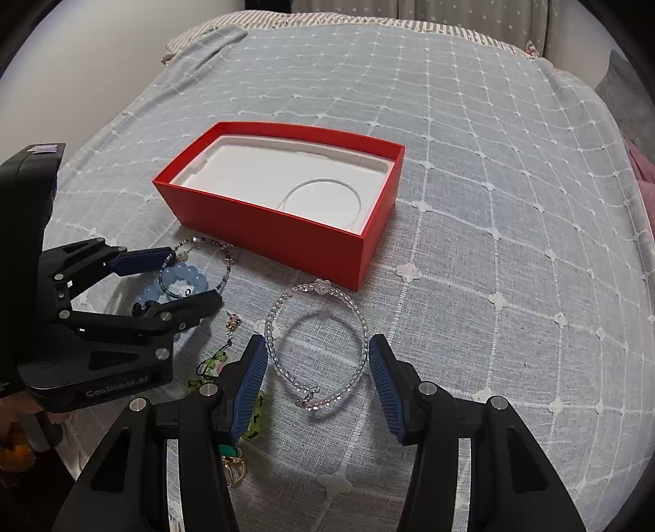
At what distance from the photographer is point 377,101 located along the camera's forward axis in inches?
12.91

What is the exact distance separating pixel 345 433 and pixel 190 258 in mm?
173

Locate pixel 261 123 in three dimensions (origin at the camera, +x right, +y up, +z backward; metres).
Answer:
(-0.052, 0.134, -0.187)

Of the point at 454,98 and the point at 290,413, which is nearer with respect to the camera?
the point at 290,413

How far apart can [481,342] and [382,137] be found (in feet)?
0.805

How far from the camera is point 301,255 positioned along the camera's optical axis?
15.7cm

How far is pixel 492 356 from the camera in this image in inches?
5.02

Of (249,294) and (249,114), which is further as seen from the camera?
(249,114)

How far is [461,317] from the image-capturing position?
144 millimetres

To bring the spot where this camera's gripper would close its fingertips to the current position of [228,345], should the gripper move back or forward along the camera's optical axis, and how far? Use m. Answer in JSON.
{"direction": "forward", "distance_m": 0.020}

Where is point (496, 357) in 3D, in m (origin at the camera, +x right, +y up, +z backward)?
(0.113, -0.053, -0.126)

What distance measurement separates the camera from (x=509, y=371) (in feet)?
0.393

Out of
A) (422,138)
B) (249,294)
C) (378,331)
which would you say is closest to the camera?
(378,331)

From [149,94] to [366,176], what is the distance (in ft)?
2.998

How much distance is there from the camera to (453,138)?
26.4cm

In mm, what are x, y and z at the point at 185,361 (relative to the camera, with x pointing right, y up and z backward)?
(-90, -57, -144)

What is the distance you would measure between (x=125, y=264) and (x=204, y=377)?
4.12 inches

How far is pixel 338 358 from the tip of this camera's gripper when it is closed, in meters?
0.019

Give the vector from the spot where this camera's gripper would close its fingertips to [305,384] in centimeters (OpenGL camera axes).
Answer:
(-1.0, -2.5, -0.4)

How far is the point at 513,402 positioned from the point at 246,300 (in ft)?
0.636

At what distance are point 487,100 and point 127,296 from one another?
2.238 ft

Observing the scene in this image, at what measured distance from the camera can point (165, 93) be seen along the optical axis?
485 mm

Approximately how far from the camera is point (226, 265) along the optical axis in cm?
18.2

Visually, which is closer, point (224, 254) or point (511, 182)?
point (224, 254)

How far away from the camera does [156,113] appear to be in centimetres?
44.2

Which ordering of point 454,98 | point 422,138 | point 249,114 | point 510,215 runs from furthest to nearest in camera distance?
1. point 454,98
2. point 249,114
3. point 422,138
4. point 510,215

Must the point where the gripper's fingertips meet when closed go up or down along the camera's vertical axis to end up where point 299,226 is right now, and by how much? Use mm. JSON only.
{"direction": "up", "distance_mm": 62}
